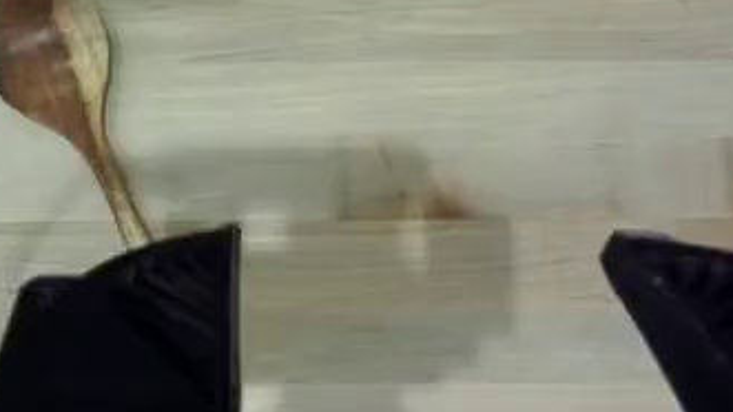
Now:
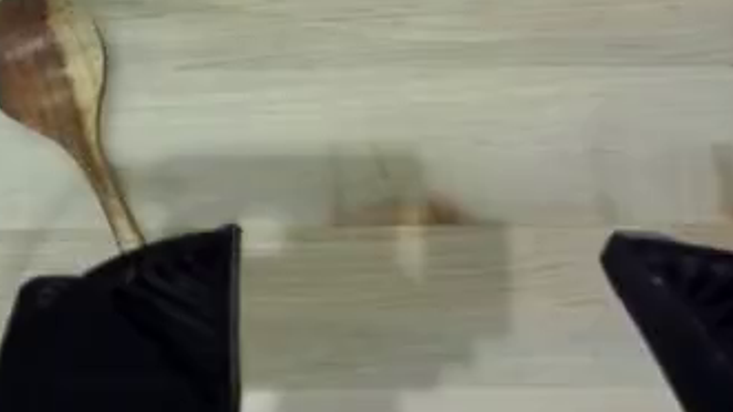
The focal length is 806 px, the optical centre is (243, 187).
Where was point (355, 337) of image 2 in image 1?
[360, 331]
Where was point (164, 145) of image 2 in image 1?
[169, 137]
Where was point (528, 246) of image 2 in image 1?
[534, 241]
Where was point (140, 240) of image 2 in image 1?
[144, 234]
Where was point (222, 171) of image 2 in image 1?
[227, 164]
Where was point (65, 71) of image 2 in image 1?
[70, 64]
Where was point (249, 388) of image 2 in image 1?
[249, 388]
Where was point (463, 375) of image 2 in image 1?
[468, 369]
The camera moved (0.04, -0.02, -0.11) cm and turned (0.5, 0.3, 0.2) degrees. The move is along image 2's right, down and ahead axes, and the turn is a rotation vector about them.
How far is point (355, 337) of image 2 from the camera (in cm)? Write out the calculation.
In image 1: (360, 331)
Lens distortion: small
Without the rotation = (360, 331) rotated by (-0.5, -0.3, -0.2) degrees = (356, 338)
Shift in x = 356 − 355 = 1 px, too small to triangulate
Depth ≈ 45.4 cm
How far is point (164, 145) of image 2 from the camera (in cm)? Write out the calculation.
In image 1: (169, 137)
Lens distortion: small
Without the rotation = (169, 137) rotated by (-0.5, -0.3, -0.2) degrees = (165, 144)
Shift in x = 165 − 164 = 1 px, too small to triangulate
Depth ≈ 46.1 cm
